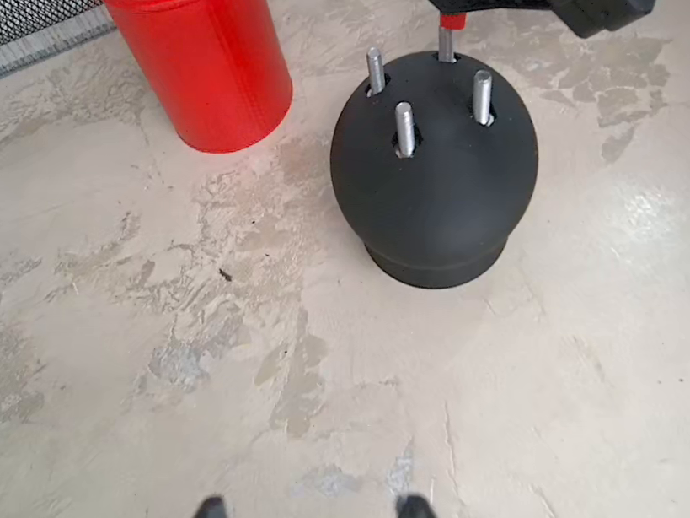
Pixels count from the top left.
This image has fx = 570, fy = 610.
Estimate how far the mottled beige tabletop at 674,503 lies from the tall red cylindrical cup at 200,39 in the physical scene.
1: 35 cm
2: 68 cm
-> 1
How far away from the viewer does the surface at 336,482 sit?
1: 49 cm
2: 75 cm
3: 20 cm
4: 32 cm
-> 4
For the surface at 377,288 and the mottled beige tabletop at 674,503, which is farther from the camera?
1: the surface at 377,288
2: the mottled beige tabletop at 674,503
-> 1
